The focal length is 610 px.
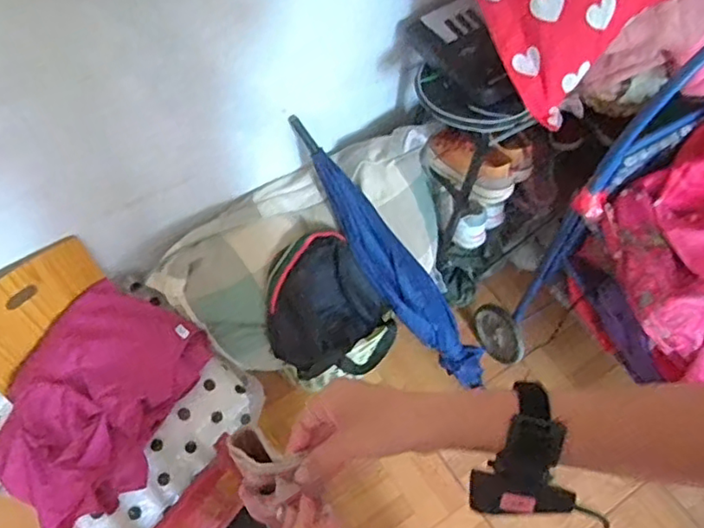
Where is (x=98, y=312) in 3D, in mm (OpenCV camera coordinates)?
(-457, 87, 1087)

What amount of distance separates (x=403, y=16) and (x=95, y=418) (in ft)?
2.845

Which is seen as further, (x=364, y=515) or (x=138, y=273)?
(x=364, y=515)

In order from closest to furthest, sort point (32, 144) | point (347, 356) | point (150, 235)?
point (32, 144), point (150, 235), point (347, 356)

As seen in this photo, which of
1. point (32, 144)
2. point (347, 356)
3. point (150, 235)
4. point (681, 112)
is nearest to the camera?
point (32, 144)

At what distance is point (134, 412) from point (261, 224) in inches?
16.28

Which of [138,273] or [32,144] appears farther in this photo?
[138,273]

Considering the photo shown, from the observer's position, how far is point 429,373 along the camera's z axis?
1463 millimetres

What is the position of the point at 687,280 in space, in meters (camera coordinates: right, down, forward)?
(0.536, 0.027, 0.966)

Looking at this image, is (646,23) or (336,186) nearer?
(646,23)

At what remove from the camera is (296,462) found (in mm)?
469

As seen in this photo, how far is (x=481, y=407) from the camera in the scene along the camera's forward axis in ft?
1.408

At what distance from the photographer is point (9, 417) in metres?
1.028

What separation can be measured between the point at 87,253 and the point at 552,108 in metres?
0.819

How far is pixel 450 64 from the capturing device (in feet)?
3.441

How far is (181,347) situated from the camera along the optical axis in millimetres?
1101

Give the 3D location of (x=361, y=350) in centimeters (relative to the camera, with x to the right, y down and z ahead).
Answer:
(2.0, 18.2, 126.4)

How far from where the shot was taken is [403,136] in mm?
1216

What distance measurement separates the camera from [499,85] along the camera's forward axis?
3.319 ft

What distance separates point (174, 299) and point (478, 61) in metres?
0.679

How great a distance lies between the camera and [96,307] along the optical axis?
1091 millimetres

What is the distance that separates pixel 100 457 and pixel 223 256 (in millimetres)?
404

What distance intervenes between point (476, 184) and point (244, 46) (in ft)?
1.620
